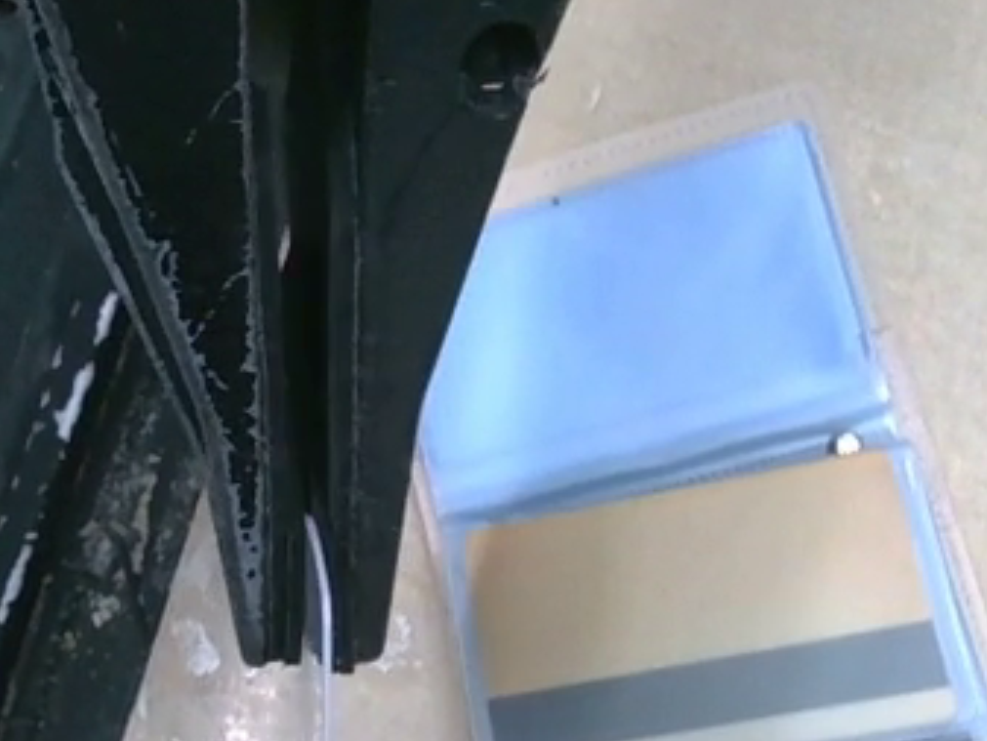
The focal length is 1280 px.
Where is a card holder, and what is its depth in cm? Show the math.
Position in the image: (724, 680)
Edge pixels: (437, 548), (915, 433)
Span in pixels = sqrt((915 - 437)^2 + (548 - 433)^2) = 492 px
True span ≈ 10.0 cm
Depth = focal length * true span / span in pixels = 1280 * 10.0 / 492 = 26.0 cm
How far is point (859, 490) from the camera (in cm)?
24.7
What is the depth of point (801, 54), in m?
0.279
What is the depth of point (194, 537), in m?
0.295
